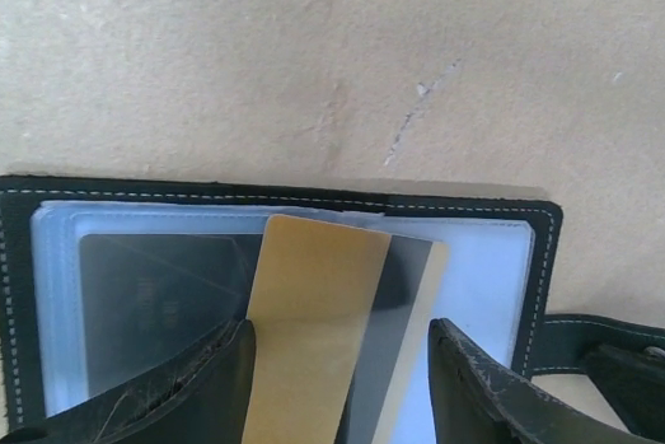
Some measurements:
<question>How far in front of the end effector tip, along its axis, is the black card holder at <17, 192>?</question>
<answer>0.7 inches.</answer>
<question>what sideways move puts the gripper in line with the black card holder at <17, 192>?
(a) 3.1 inches left (b) 3.1 inches right</question>
<answer>a</answer>
